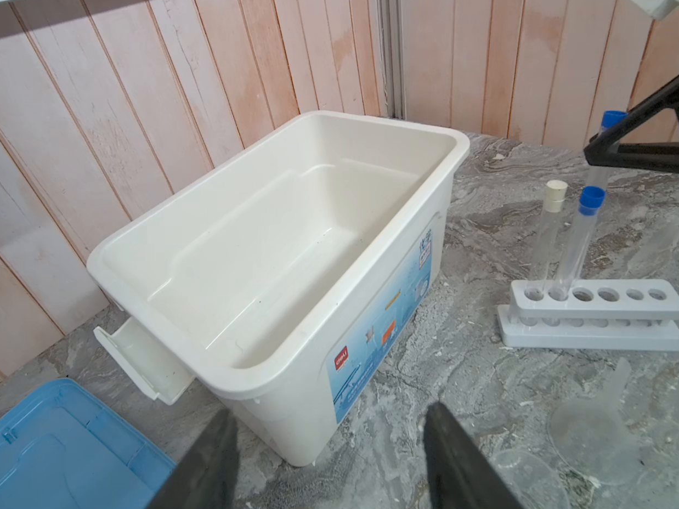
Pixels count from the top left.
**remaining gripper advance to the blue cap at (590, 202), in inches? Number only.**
7.8

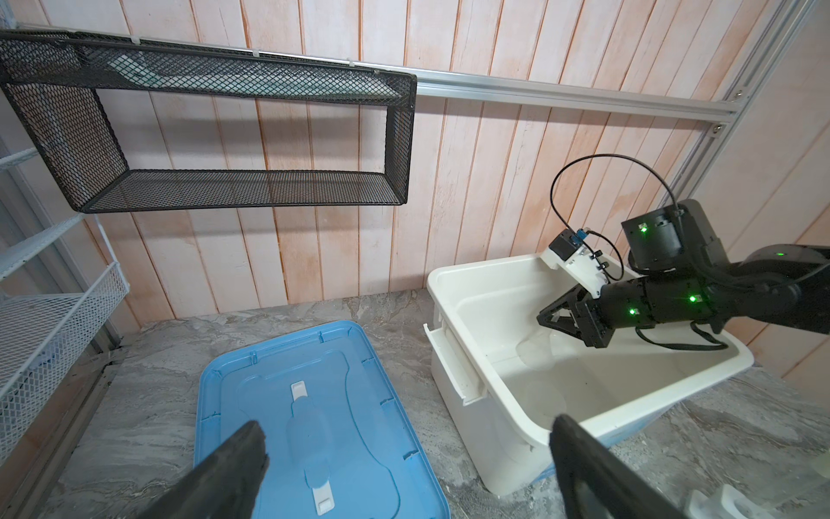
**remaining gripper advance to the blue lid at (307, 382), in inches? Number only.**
10.1

